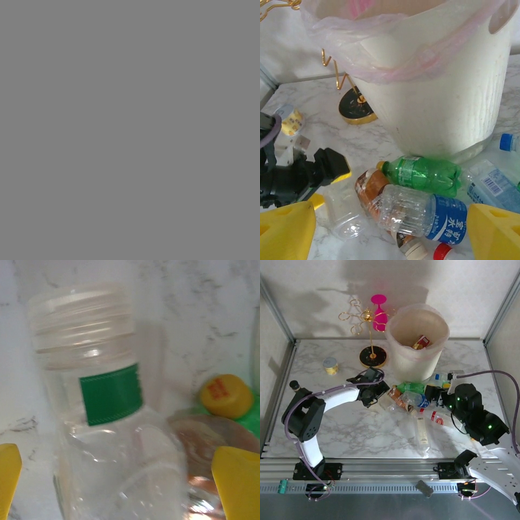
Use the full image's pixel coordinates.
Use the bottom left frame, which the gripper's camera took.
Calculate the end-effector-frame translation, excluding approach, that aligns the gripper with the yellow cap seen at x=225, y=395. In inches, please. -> 2.8 inches to the right and 0.1 inches up.
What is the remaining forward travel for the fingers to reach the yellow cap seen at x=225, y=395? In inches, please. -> 2.0 inches.
